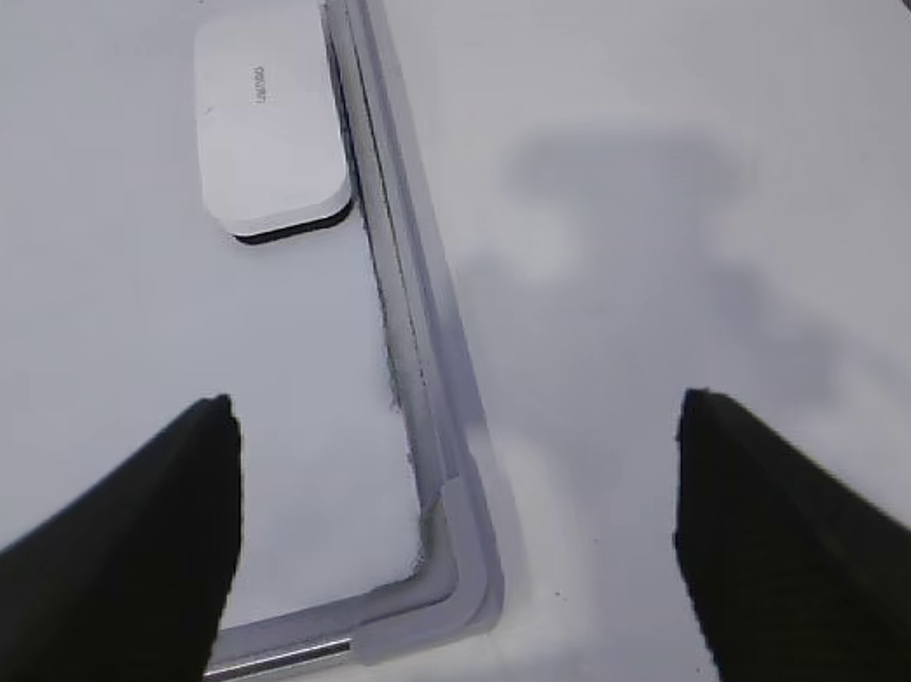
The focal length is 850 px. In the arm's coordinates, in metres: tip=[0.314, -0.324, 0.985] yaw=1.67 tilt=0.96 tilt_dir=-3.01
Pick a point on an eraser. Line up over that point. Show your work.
Eraser: at (262, 119)
Going straight down, the gripper lands at: (472, 628)
Offset right in the image ~ -0.087 m
Offset up in the image ~ 0.213 m
Image right, in the arm's axes = (cos(yaw), sin(yaw)) = (cos(1.67), sin(1.67)) = (-0.099, 0.995)
Image up, in the arm's axes = (-sin(yaw), cos(yaw)) = (-0.995, -0.099)
Move = offset right * image right + offset up * image up = -0.087 * (-0.099, 0.995) + 0.213 * (-0.995, -0.099) = (-0.203, -0.108) m
Target = tip + move = (0.314, -0.324) + (-0.203, -0.108) = (0.111, -0.432) m
Length of the move = sqrt((-0.203)**2 + (-0.108)**2) = 0.230 m
Lined up before the move (within 0.02 m)? 0.230 >= 0.02, so no
